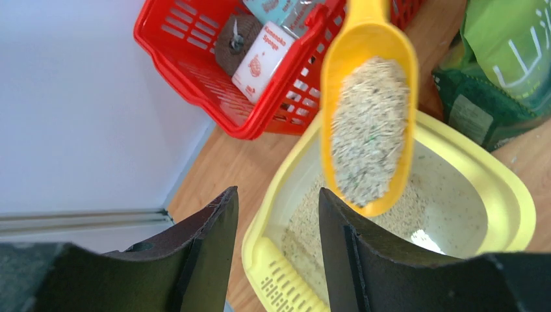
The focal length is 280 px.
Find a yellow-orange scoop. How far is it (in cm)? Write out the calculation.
Position in the image: (370, 38)
Endpoints: (322, 107), (416, 108)
Apparent size = √((416 − 322)² + (108 − 107)²) = 94 px
True size ≈ 5.8 cm
Depth = focal length × true size ÷ apparent size = 280 × 5.8 ÷ 94 = 17.3 cm
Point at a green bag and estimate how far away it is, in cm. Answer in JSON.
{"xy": [490, 75], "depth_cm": 22.5}
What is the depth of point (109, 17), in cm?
43.3
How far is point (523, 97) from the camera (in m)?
0.24
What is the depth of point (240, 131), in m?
0.30
